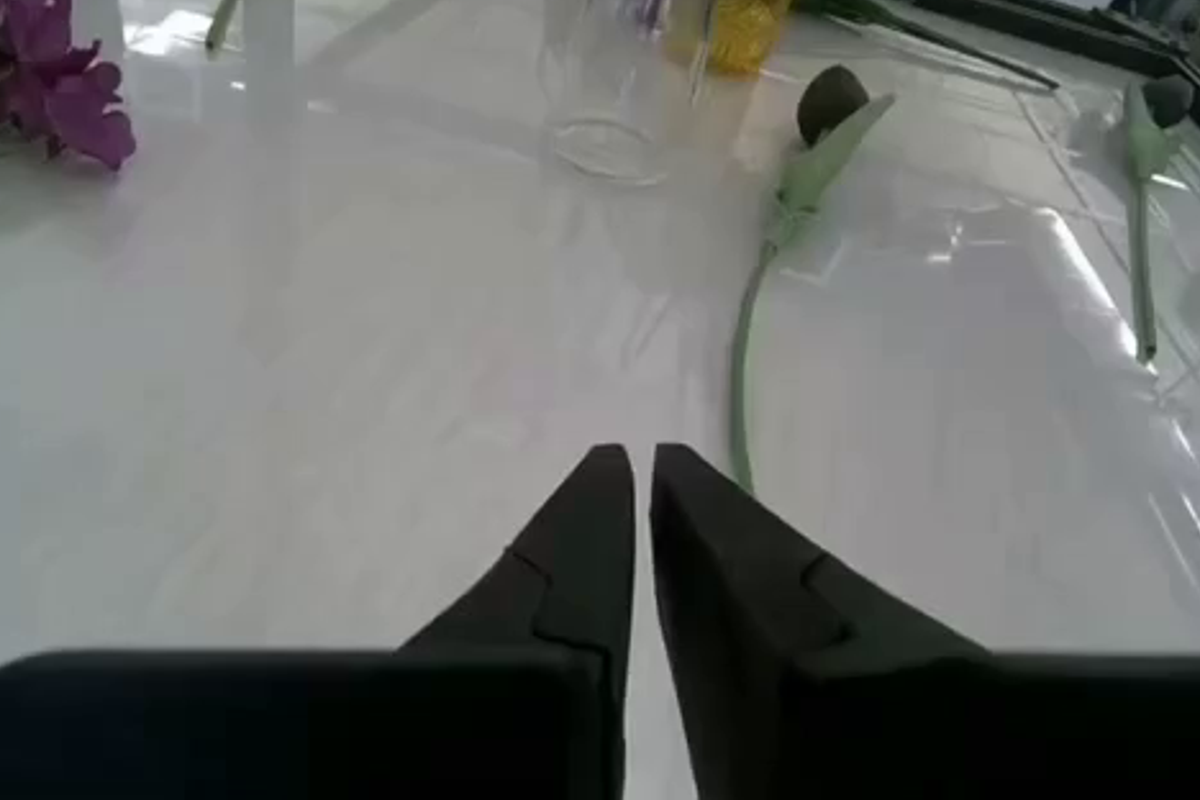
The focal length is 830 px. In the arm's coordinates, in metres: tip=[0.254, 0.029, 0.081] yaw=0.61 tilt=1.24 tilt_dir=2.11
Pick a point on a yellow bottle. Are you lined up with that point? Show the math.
Yellow bottle: pixel (739, 19)
Going straight down, the gripper lands at: (517, 776)
Offset right in the image ≈ 0.095 m
Offset up in the image ≈ 0.378 m
Image right, in the arm's axes = (cos(yaw), sin(yaw)) = (cos(0.61), sin(0.61)) = (0.820, 0.573)
Image up, in the arm's axes = (-sin(yaw), cos(yaw)) = (-0.573, 0.820)
Move = offset right · image right + offset up · image up = 0.095 · (0.820, 0.573) + 0.378 · (-0.573, 0.820) = (-0.139, 0.364) m
Goal = tip + move = (0.254, 0.029) + (-0.139, 0.364) = (0.115, 0.393) m
Distance to move = √((-0.139)² + 0.364²) = 0.390 m
Lined up (within 0.02 m)? 0.390 ≥ 0.02, so no
